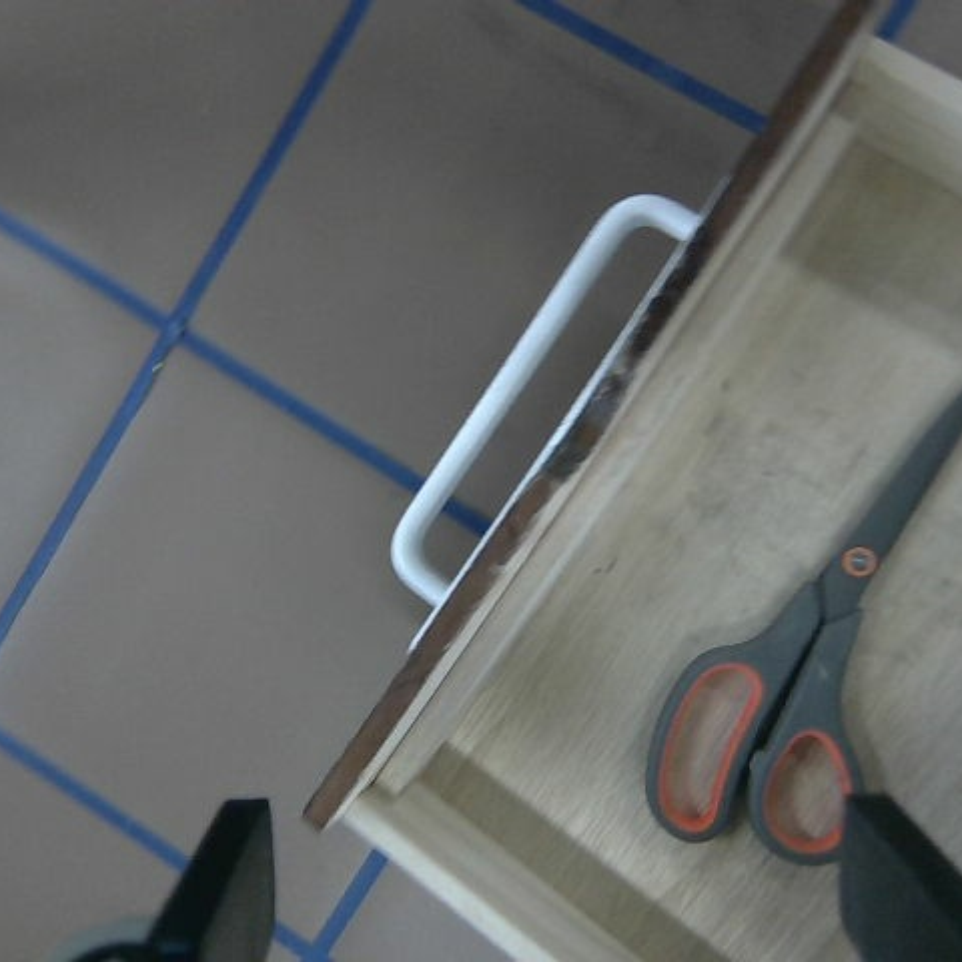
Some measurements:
Operator: What forward distance along the gripper's axis separates the fingertips from the dark blade at (844, 580)? In inches, please. Number only.
Robot: 7.0
Operator: For the next grasp on the dark blade at (844, 580), shift left or shift right?
Robot: right
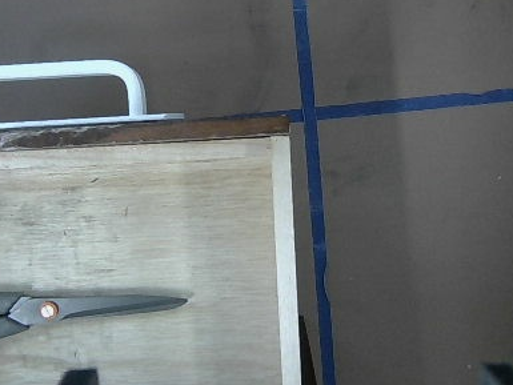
Operator: What forward distance along the gripper's axis separates the fingertips from the dark blade at (31, 311)? In inches, please. Number only.
Robot: 8.0
Operator: For the next grasp on the dark blade at (31, 311), shift left or shift right?
Robot: left
